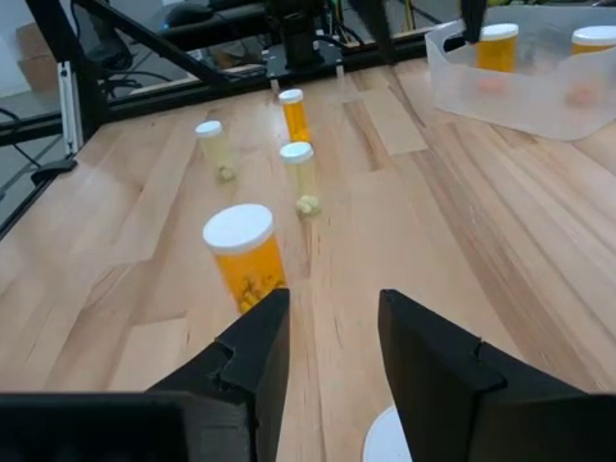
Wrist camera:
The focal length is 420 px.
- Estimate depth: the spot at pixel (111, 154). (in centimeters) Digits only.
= 58.1
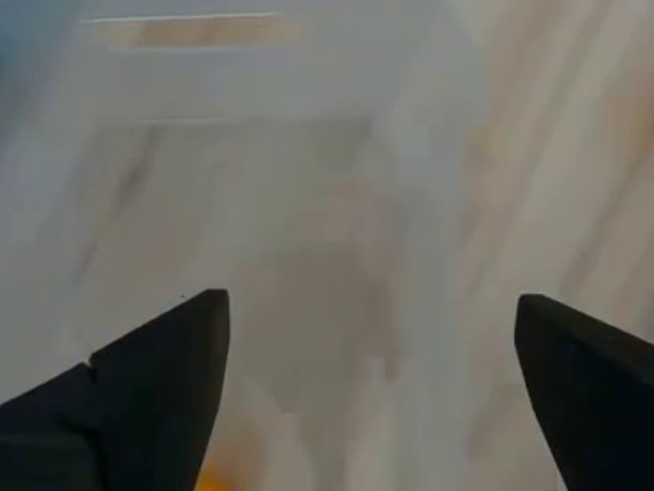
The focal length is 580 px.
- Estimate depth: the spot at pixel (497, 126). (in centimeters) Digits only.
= 20.3
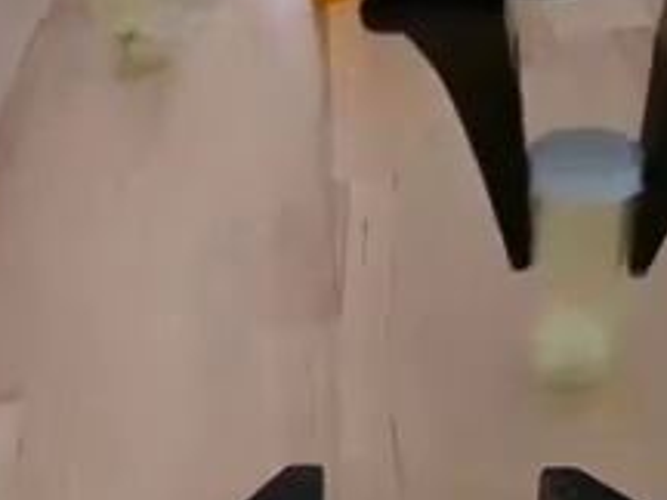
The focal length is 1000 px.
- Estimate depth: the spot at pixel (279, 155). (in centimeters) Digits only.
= 36.9
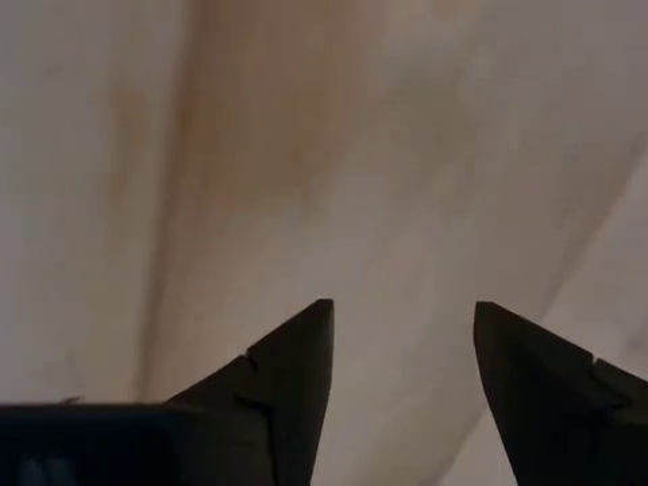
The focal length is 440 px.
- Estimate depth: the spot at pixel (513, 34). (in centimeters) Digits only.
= 11.5
